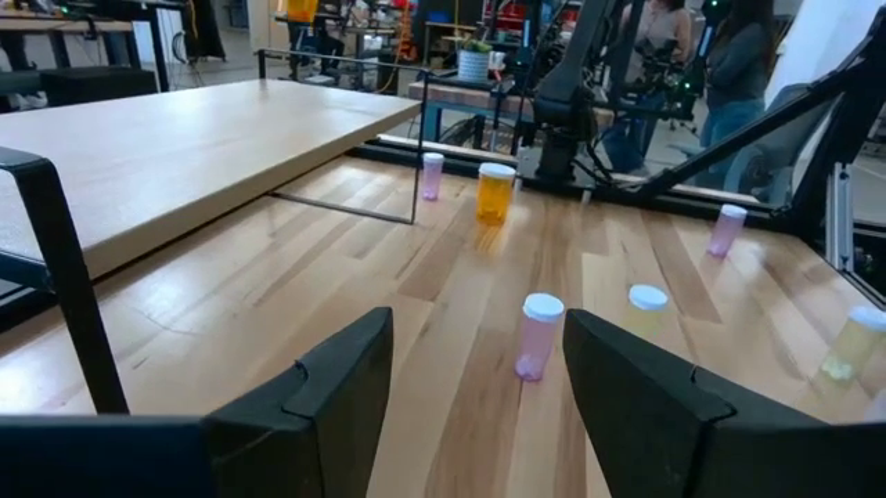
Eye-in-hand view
Query: How far must the arm move sideways so the gripper is aligned with the pale yellow bottle at [647, 298]?
(A) 5.4 inches left (B) 5.4 inches right
Result: B
Query: how far do the fingers have to go forward to get to the pale yellow bottle at [647, 298]
(A) 4.6 inches (B) 8.0 inches
Result: B
